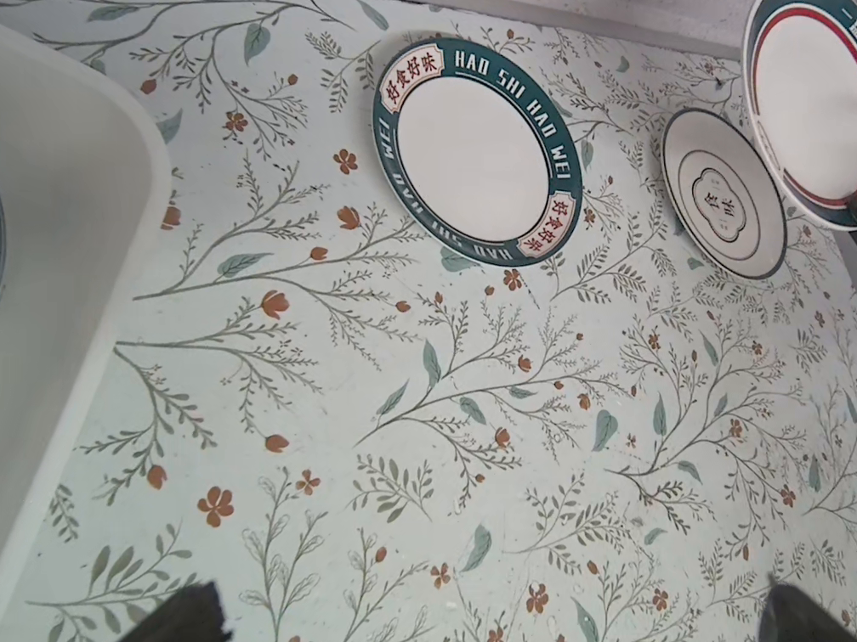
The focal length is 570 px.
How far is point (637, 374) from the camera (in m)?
0.458
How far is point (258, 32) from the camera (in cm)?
38.3
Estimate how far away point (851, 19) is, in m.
0.436
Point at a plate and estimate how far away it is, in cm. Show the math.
Location: (477, 152)
Edges: (389, 64), (566, 241)
Apparent span = √((566 - 389)² + (241 - 64)²) = 250 px
Actual span ≈ 17.8 cm
Depth = focal length · actual span / apparent span = 570 · 17.8 / 250 = 40.6 cm
